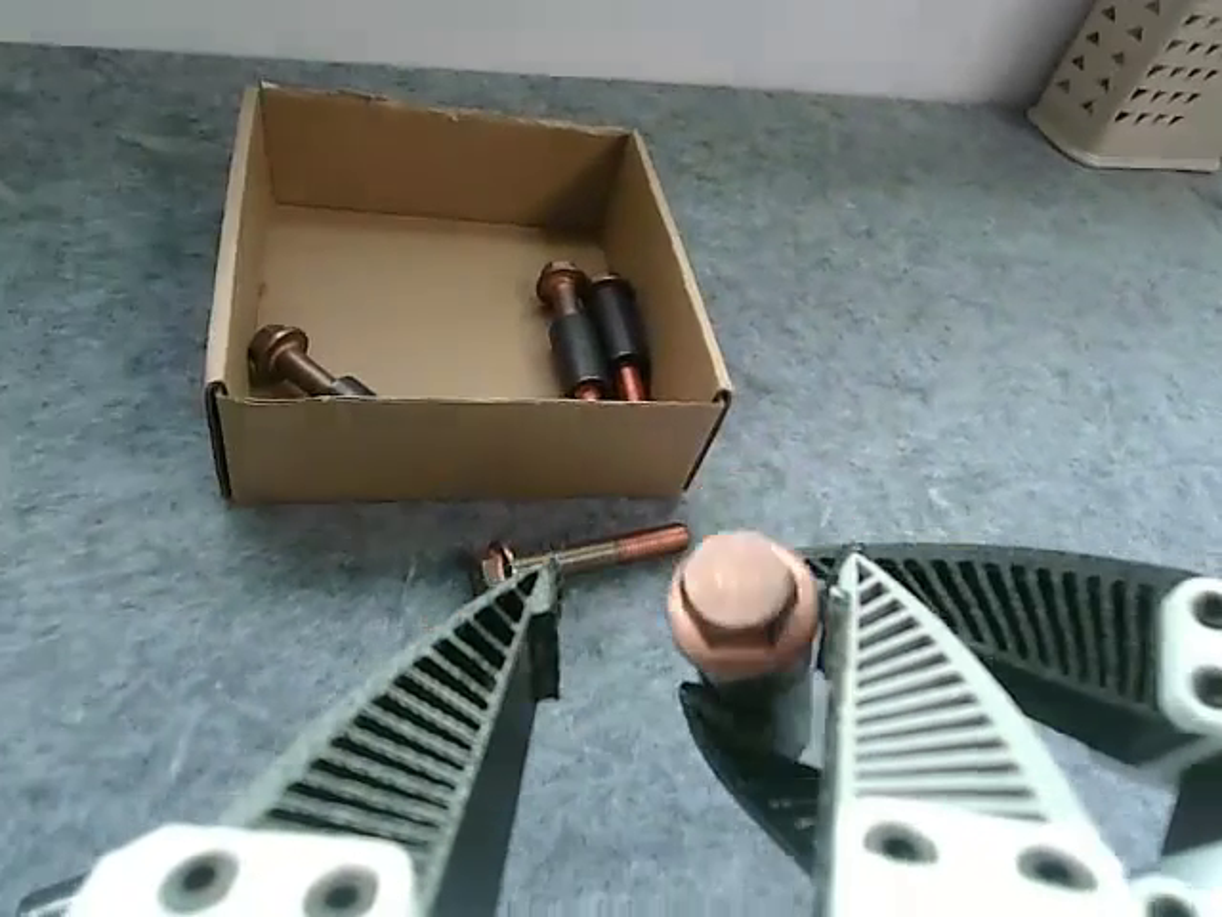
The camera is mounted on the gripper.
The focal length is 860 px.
Q1. If this photo were mirrored horizontally, which would appear on the right, the single or the loose bolt at (x=583, y=554)?
A1. the single

Q2. If the photo is flipped horizontally, on which side of the loose bolt at (x=583, y=554) would the single appear: right or left?
A2. right

